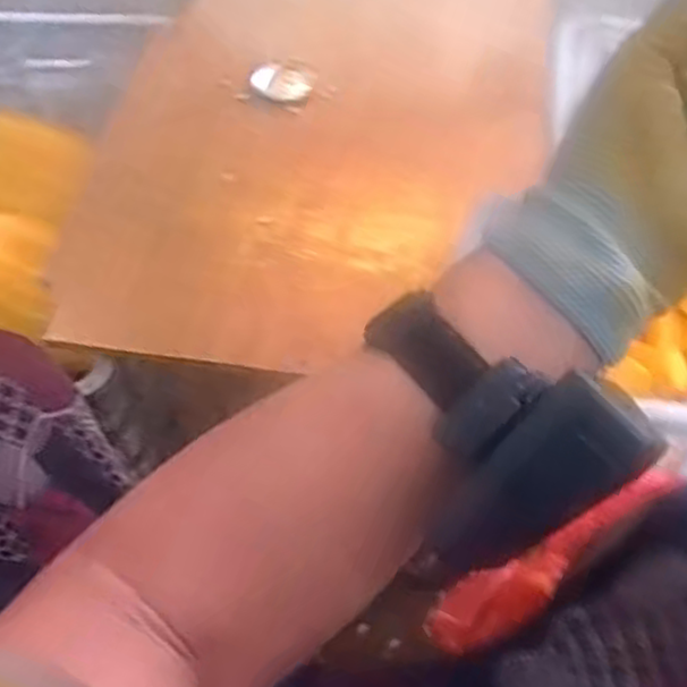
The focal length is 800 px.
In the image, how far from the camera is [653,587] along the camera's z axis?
0.40m

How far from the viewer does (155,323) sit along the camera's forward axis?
693 mm

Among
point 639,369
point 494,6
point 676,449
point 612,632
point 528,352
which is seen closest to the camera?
point 528,352

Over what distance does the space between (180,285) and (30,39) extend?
0.47 m

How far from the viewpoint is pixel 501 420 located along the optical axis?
9.06 inches

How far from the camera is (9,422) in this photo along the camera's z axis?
0.46 metres

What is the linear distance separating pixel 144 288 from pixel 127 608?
0.49m

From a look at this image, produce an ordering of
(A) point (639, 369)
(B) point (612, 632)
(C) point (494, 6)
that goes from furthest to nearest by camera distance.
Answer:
(C) point (494, 6), (A) point (639, 369), (B) point (612, 632)

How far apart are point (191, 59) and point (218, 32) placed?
5.4cm

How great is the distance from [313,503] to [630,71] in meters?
0.17

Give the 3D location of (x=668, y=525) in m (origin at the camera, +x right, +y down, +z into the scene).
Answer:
(0.186, 0.103, 0.446)

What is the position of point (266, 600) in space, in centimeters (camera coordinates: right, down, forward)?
(-2.3, 7.9, 25.1)

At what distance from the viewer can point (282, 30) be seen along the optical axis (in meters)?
0.90

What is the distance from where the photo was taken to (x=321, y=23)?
2.996 ft

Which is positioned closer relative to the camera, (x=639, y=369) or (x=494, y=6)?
(x=639, y=369)

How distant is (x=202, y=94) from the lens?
0.84m

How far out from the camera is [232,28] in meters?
0.89

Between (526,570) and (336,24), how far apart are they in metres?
0.67

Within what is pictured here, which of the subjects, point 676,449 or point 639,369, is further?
point 639,369

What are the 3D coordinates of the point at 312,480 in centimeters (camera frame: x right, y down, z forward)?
(-0.9, 4.2, 25.0)

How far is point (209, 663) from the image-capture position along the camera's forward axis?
25.2cm

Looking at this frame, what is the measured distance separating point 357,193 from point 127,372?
272mm

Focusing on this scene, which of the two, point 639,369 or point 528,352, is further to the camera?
point 639,369
